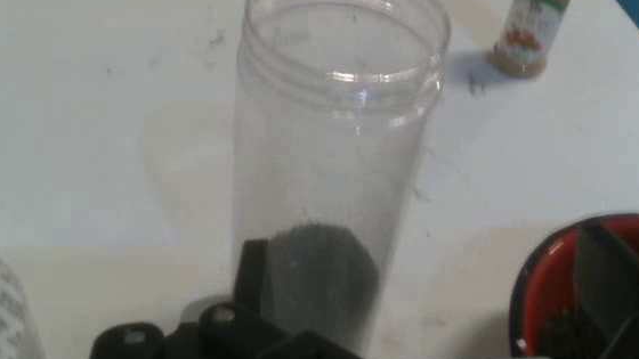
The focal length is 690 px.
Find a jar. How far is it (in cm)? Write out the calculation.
Position in the image: (308, 202)
Opposite edges: (235, 136), (414, 166)
Size in pixels = √((414 - 235)² + (166 - 136)²) = 181 px
Actual size ≈ 5.8 cm
Depth = focal length × actual size / size in pixels = 690 × 5.8 / 181 = 22.1 cm
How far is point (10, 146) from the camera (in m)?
0.39
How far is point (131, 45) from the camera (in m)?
0.46
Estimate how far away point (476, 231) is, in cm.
37.4
